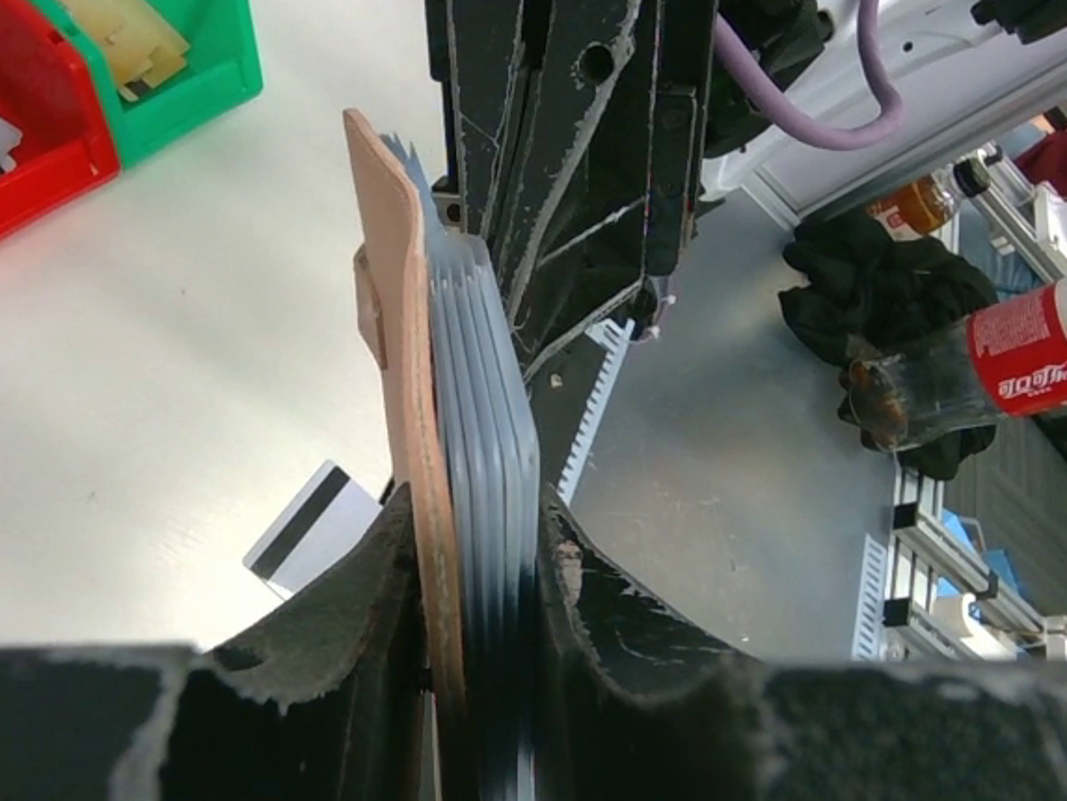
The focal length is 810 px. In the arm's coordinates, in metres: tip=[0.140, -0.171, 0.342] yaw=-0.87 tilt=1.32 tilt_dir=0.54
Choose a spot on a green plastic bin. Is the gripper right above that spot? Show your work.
Green plastic bin: pixel (159, 114)
Where the gripper would land: (140, 644)
Offset right in the image ≈ -0.041 m, after correcting for the viewing angle (in raw pixels, the point is right of the landing spot)
Offset up in the image ≈ 0.295 m
Image right, in the arm's axes = (cos(yaw), sin(yaw)) = (cos(-0.87), sin(-0.87)) = (0.645, -0.764)
Image up, in the arm's axes = (-sin(yaw), cos(yaw)) = (0.764, 0.645)
Move = offset right * image right + offset up * image up = -0.041 * (0.645, -0.764) + 0.295 * (0.764, 0.645) = (0.199, 0.222) m
Target = tip + move = (0.140, -0.171) + (0.199, 0.222) = (0.339, 0.051) m
Distance to move = sqrt(0.199^2 + 0.222^2) = 0.298 m
Lined up (within 0.02 m)? 0.298 >= 0.02, so no
